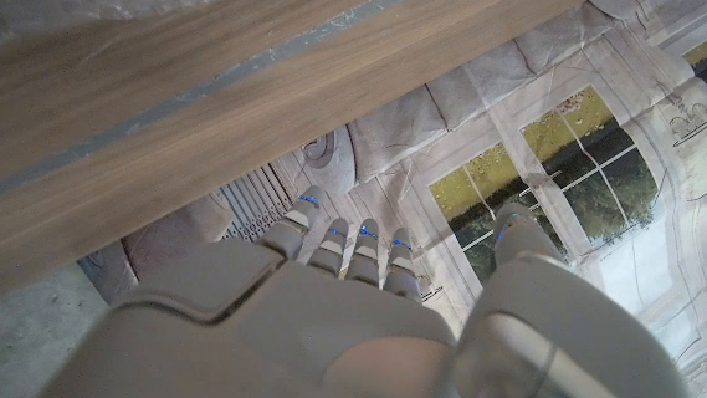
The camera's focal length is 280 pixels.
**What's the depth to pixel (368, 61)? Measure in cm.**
30 cm.

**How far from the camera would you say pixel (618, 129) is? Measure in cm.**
44 cm.

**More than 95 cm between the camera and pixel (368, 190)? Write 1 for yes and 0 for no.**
0

